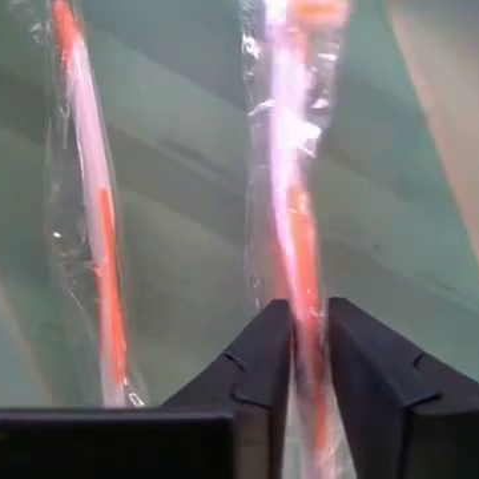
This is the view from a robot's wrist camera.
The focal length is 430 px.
**How far is it from the fingertips to the toothbrush at pixel (95, 157)?**
0.09 metres.

